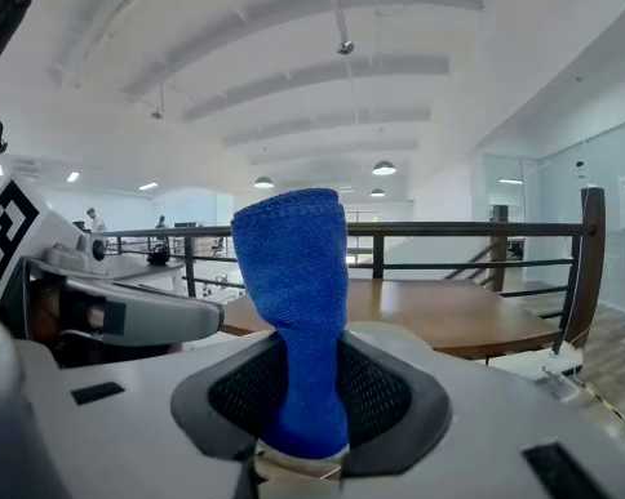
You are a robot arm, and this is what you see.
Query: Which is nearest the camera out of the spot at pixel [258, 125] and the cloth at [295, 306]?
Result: the cloth at [295, 306]
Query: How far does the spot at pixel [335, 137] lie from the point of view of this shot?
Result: 4.71m
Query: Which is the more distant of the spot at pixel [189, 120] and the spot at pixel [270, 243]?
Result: the spot at pixel [189, 120]
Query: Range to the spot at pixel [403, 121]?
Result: 3.76m
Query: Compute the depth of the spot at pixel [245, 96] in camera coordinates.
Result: 3.13m
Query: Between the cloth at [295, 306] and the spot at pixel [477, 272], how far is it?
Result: 2.82m
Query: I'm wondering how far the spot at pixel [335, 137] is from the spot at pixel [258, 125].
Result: 2.01m
